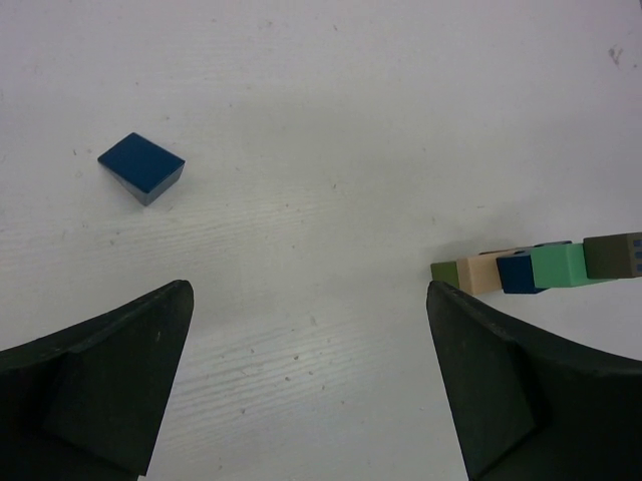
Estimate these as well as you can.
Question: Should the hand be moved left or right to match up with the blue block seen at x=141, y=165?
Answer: left

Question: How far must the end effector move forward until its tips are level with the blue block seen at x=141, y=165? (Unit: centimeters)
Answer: 10.7 centimeters

